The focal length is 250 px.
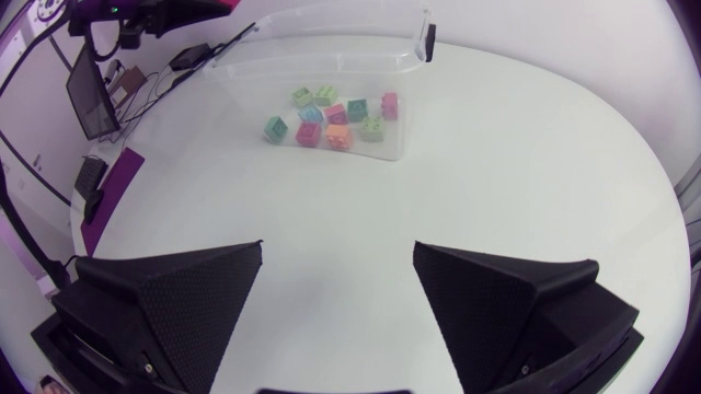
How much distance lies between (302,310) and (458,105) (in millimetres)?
387

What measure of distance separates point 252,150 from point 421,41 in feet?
1.089

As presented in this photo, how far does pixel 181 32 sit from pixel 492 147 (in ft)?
4.412

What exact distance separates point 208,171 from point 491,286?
1.557 ft

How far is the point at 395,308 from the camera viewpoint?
23.9cm

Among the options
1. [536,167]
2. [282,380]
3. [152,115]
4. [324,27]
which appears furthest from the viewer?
[152,115]

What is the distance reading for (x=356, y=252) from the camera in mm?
285

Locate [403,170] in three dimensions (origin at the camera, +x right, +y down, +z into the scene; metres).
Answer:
(0.085, -0.019, 0.331)

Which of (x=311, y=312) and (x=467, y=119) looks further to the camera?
(x=467, y=119)

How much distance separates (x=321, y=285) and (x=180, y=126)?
0.574 metres

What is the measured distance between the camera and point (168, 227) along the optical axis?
1.236ft

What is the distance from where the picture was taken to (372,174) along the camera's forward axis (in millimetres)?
339

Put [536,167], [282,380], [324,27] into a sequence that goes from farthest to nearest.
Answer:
[324,27] > [536,167] > [282,380]

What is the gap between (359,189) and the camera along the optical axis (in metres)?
0.330

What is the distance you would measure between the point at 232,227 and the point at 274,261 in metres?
0.094

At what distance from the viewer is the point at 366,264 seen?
27.4cm

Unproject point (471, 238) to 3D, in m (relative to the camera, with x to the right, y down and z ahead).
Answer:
(0.154, 0.063, 0.260)

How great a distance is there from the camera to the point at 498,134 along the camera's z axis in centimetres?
32.7

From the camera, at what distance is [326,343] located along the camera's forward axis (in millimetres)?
233

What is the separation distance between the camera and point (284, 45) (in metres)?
0.385

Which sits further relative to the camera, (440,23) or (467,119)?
(440,23)

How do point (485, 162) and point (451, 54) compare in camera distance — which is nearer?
point (485, 162)

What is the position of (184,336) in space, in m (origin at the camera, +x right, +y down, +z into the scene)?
(-0.041, 0.040, 0.046)
